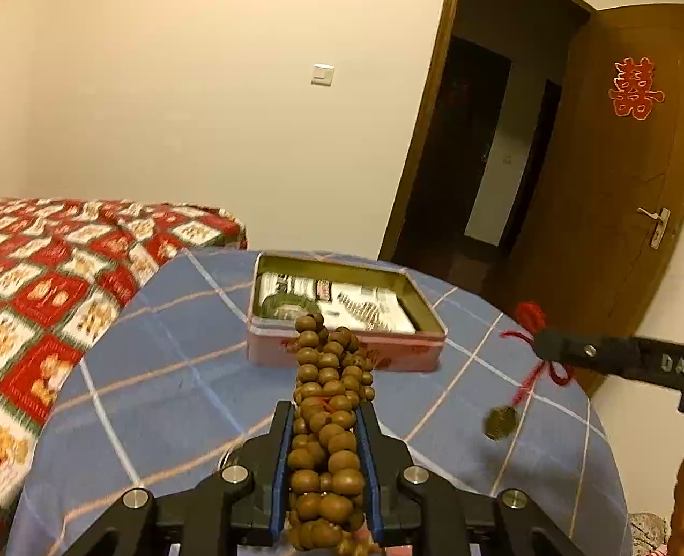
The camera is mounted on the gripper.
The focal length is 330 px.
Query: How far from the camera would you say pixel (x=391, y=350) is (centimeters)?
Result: ~31cm
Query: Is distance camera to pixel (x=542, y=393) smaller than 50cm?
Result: yep
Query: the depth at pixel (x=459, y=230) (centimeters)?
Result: ~323cm
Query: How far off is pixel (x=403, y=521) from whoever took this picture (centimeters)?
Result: ~6cm
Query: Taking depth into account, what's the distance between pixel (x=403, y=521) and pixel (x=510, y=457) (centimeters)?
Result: ~25cm
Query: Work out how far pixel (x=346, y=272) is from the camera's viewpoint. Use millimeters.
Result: ~435mm
